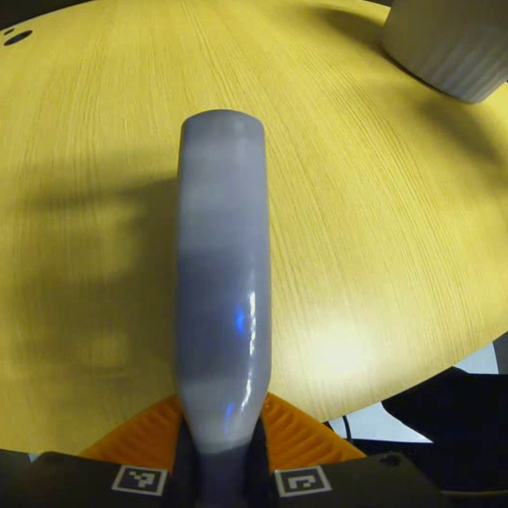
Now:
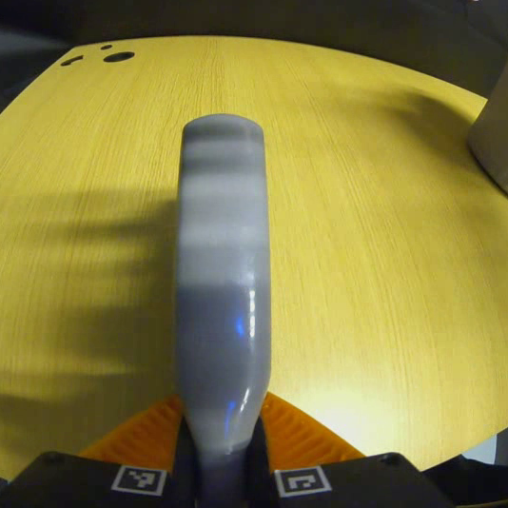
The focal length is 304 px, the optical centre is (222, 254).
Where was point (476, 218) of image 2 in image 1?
[400, 122]
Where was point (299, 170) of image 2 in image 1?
[186, 103]
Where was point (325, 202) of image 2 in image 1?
hidden
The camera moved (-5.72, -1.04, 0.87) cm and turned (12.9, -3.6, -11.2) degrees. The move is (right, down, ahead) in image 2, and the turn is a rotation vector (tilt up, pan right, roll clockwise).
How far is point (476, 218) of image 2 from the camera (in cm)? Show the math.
Match in image 1: (400, 122)
Lens distortion: too large to triangulate
Depth ≈ 23.3 cm
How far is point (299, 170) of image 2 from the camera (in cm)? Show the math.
Match in image 1: (186, 103)
Lens distortion: too large to triangulate
Depth ≈ 24.3 cm
